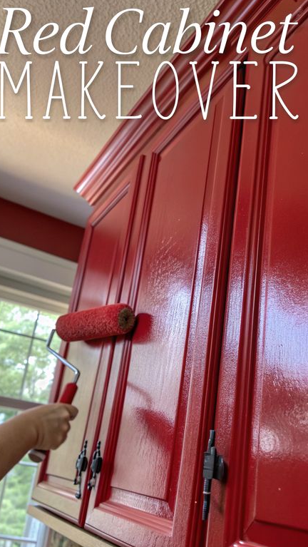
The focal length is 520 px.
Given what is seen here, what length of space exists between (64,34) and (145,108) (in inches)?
10.8

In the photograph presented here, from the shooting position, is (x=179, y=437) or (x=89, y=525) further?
(x=89, y=525)

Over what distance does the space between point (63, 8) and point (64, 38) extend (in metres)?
0.10

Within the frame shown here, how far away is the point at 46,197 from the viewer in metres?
2.17

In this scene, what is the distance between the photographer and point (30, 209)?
7.44 ft

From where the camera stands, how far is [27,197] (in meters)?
2.19

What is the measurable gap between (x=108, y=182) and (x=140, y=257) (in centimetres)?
49

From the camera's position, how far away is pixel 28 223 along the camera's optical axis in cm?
225

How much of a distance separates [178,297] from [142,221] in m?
0.33

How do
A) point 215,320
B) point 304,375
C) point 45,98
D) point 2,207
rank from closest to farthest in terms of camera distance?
point 304,375
point 215,320
point 45,98
point 2,207

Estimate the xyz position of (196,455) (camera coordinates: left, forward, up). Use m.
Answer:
(-0.06, 0.78, -0.27)

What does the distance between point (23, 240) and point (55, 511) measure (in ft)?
3.96

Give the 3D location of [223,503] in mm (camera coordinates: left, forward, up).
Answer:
(-94, 705, -311)

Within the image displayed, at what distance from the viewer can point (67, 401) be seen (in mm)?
1174

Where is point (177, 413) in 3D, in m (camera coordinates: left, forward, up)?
(-0.04, 0.88, -0.24)

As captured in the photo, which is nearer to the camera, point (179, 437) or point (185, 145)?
point (179, 437)

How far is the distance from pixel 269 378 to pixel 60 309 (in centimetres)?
172

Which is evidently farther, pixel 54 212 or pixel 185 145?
pixel 54 212

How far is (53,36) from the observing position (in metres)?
1.33

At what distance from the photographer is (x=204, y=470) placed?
74 cm

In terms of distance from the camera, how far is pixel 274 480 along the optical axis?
0.65 metres

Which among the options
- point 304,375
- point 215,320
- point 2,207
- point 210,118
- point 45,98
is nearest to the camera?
point 304,375

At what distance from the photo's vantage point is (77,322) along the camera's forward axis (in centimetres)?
127
